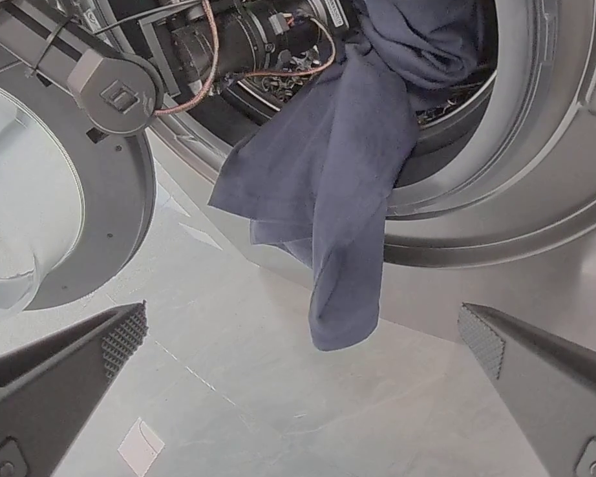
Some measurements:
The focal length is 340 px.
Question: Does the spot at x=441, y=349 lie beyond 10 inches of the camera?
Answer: Yep

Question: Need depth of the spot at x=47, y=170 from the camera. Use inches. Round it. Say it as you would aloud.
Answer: Twelve inches

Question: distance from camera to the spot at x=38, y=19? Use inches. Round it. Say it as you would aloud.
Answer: Six inches

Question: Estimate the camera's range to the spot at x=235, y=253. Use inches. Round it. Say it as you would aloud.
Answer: Twenty-nine inches

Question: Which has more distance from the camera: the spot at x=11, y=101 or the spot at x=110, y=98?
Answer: The spot at x=11, y=101

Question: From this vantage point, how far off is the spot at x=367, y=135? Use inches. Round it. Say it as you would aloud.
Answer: Nine inches

